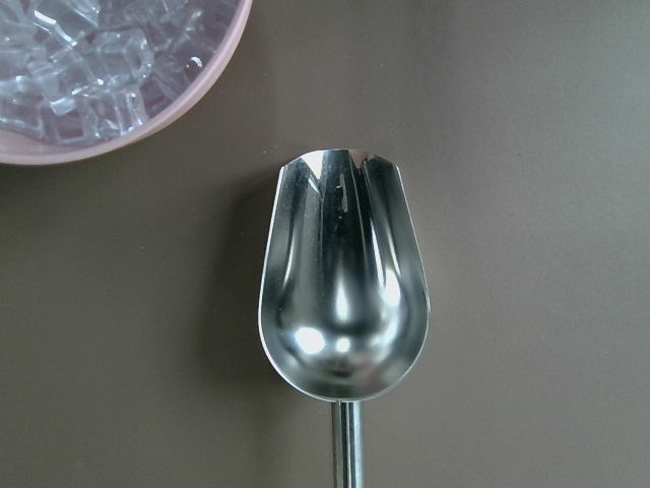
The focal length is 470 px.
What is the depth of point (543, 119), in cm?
29.8
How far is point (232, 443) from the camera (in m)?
0.325
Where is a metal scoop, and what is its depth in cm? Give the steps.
Pixel: (343, 300)
Endpoints: (259, 318), (427, 318)
Size in the image = 427 - 259 = 168 px
True size ≈ 9.7 cm
Distance from the camera = focal length × true size / size in the image = 470 × 9.7 / 168 = 27.1 cm
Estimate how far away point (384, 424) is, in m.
0.323
